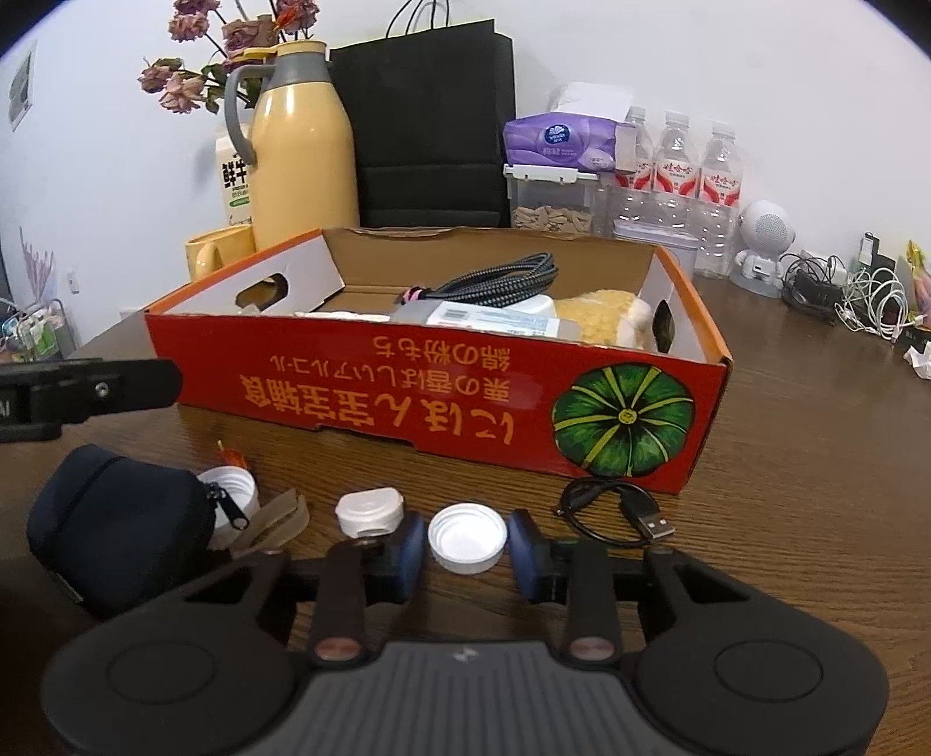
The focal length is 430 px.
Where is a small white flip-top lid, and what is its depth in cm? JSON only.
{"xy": [369, 512], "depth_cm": 16.4}
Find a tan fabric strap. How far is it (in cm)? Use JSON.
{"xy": [273, 523], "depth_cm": 17.1}
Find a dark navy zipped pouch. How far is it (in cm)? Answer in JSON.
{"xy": [110, 523], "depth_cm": 12.1}
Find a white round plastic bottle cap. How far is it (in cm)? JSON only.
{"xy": [468, 546], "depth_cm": 12.7}
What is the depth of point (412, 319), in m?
0.186
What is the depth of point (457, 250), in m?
0.374
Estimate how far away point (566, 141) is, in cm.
39.8
